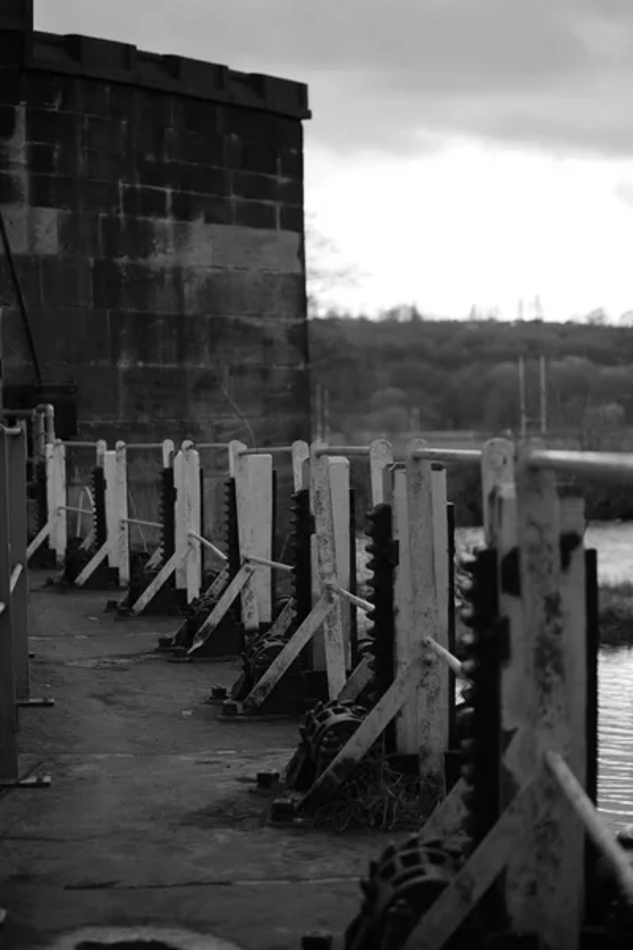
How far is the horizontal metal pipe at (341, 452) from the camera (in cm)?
825.0
